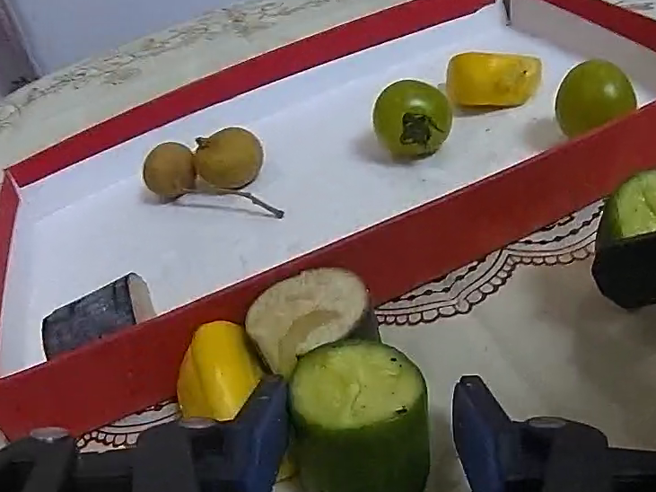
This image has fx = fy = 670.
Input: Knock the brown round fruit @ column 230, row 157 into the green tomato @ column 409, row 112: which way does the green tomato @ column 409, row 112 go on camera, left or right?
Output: Right.
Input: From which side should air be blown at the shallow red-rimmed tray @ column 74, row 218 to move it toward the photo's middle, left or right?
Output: Left.
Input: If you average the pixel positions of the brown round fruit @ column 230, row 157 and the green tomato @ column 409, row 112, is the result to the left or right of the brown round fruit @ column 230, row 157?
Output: Right.
